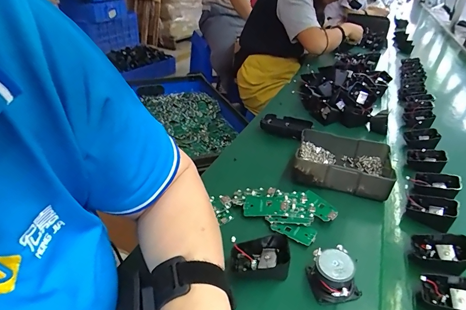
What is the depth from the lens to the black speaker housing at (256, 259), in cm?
36.4
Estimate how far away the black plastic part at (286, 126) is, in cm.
65.5
